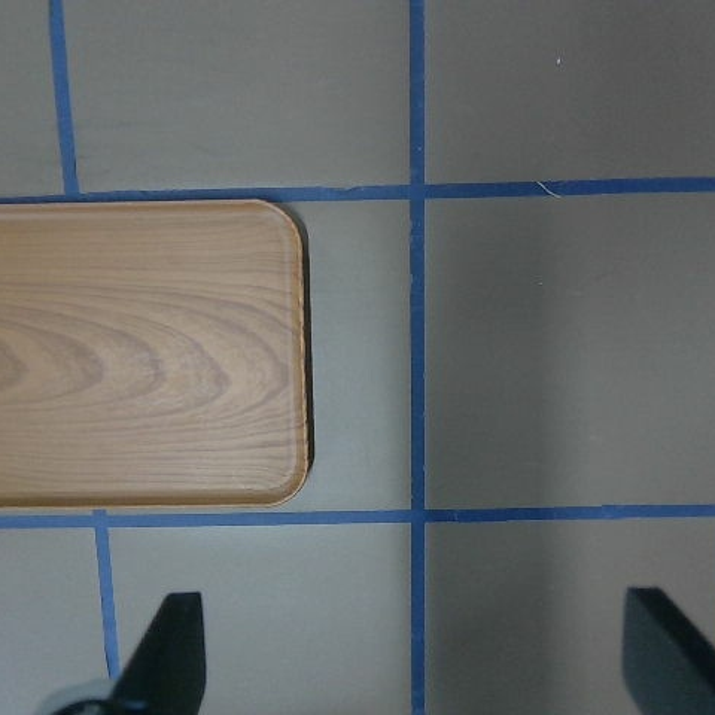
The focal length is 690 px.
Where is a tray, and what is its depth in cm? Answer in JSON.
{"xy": [81, 353], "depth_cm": 50.5}
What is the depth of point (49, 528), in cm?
53.0
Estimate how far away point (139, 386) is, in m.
0.509
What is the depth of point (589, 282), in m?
0.493
